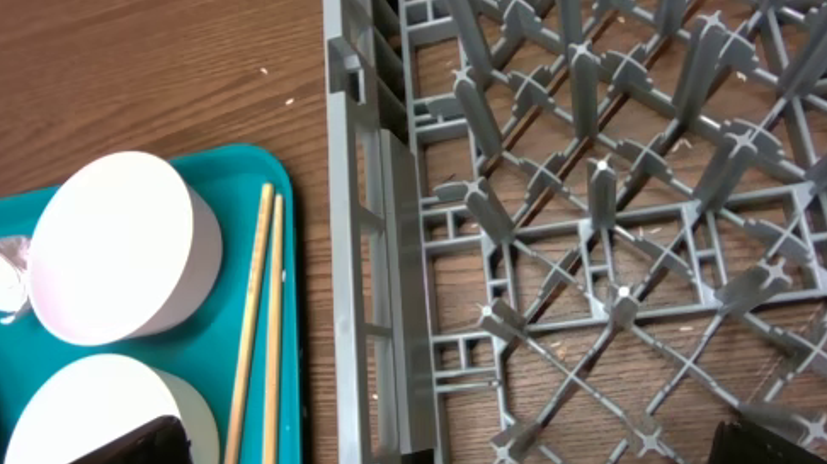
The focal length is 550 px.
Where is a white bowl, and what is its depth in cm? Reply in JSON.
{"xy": [125, 248], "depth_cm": 35.9}
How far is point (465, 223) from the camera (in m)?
0.321
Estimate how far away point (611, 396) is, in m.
0.278
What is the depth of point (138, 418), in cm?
29.8
